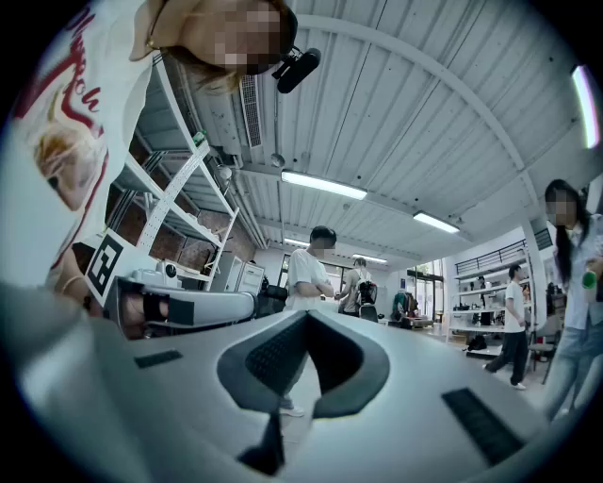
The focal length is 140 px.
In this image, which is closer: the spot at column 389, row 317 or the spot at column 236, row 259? The spot at column 236, row 259.
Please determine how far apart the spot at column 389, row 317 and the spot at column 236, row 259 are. 6.00 m.
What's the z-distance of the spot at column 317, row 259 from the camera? 1.10 m.
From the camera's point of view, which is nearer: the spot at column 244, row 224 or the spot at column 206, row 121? The spot at column 206, row 121.
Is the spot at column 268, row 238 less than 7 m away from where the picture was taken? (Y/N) Y.
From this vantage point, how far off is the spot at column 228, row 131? 1.33 m.
